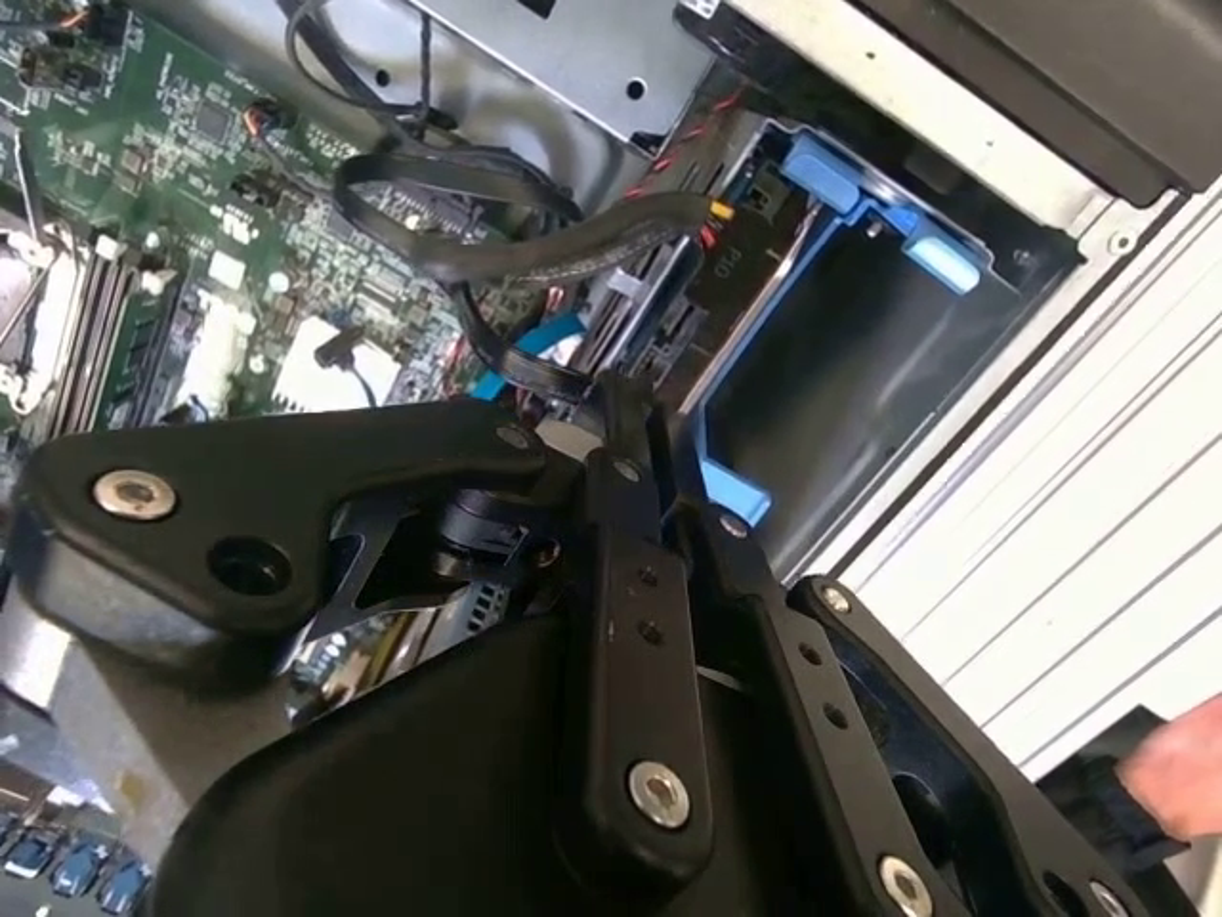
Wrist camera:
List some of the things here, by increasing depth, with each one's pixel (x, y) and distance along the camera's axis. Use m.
- blue drive bracket: [829, 176]; 0.152 m
- black cable: [627, 230]; 0.163 m
- blue drive bracket: [724, 486]; 0.189 m
- black cable: [319, 42]; 0.284 m
- green circuit board: [134, 134]; 0.297 m
- black cable: [304, 182]; 0.297 m
- black cable: [33, 197]; 0.308 m

